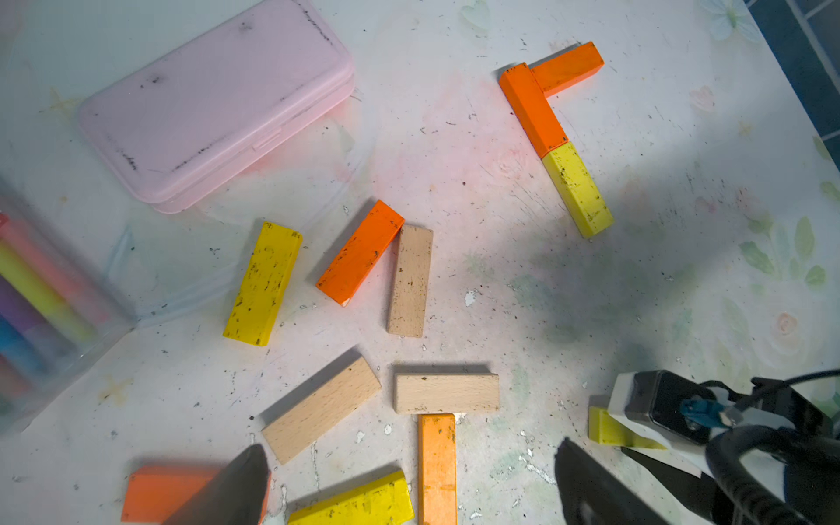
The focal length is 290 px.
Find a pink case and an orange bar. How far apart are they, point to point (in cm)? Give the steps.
Pink case: at (185, 123), depth ~ 21.8 cm
Orange bar: at (558, 73), depth ~ 30.4 cm
Difference across the image ~ 33.1 cm
Depth difference = 30.4 - 21.8 = 8.6 cm
Straight-line distance = sqrt(difference across the image**2 + depth difference**2) = sqrt(33.1**2 + 8.6**2) = 34.2 cm
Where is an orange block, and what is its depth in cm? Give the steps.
Position in the image: (374, 234)
Edge pixels: (329, 296), (392, 209)
Span in pixels = sqrt((392 - 329)**2 + (296 - 209)**2) = 107 px
Actual span ~ 8.6 cm
Distance = focal length * actual span / span in pixels = 290 * 8.6 / 107 = 23.3 cm
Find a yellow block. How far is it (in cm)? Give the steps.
Position in the image: (564, 165)
Edge pixels: (555, 148), (600, 231)
Span in pixels = sqrt((600 - 555)**2 + (231 - 148)**2) = 94 px
Actual span ~ 8.8 cm
Distance = focal length * actual span / span in pixels = 290 * 8.8 / 94 = 27.1 cm
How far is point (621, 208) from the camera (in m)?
0.313
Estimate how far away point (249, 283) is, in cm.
22.7
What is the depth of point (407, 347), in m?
0.256
